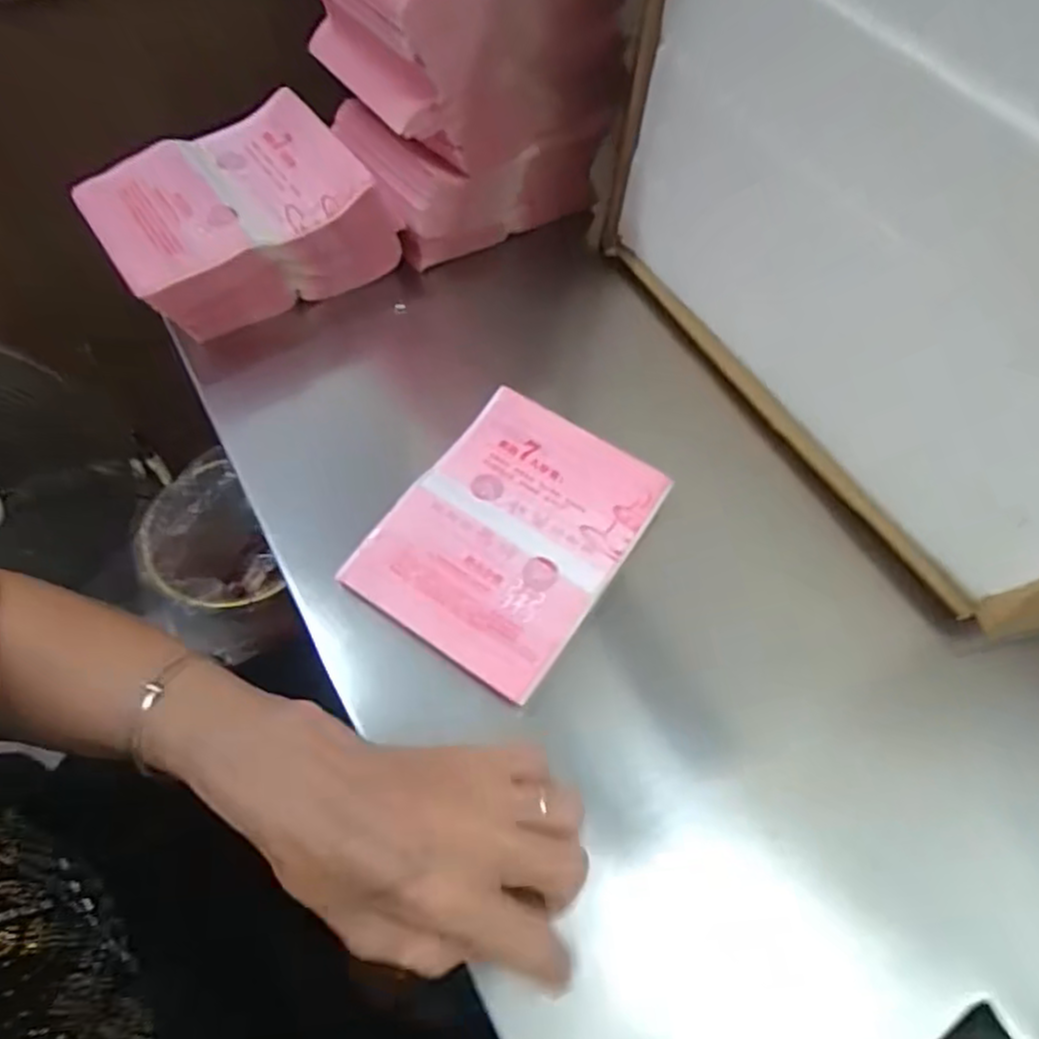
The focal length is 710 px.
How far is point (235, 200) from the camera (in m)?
0.446
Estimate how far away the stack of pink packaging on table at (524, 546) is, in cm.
40.9
